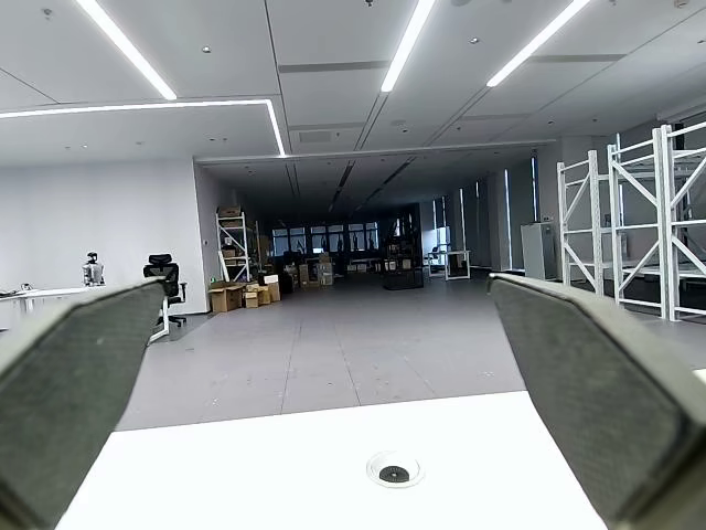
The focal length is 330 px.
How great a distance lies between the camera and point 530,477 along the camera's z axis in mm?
345

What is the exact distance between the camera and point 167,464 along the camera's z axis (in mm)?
410

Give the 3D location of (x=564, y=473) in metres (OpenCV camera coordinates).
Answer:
(0.222, 0.203, 0.347)

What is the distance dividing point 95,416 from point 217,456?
42.7cm

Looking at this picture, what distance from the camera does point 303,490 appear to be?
13.83 inches

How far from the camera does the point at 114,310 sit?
6.6 centimetres

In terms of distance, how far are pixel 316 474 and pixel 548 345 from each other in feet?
1.248

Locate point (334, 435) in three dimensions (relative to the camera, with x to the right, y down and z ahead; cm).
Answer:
(-2.1, 21.1, 44.6)

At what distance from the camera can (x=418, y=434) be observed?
0.433m

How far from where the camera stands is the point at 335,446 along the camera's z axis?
0.422 metres

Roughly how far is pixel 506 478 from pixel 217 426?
0.383 meters

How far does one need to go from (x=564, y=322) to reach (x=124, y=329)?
8.7 cm

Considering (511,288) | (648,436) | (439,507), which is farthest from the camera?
(439,507)

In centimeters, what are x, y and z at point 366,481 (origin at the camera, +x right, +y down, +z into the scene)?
(1.8, 21.8, 35.7)

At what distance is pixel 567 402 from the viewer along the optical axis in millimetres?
63

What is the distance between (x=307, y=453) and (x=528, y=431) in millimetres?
279

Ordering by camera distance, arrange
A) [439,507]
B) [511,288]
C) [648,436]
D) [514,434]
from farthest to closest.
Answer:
[514,434] → [439,507] → [511,288] → [648,436]

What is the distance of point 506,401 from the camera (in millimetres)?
492

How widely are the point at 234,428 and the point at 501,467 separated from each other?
34.9 cm

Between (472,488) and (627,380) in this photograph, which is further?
(472,488)

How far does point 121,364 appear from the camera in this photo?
0.226ft

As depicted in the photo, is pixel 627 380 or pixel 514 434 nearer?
pixel 627 380

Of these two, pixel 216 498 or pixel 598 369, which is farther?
pixel 216 498
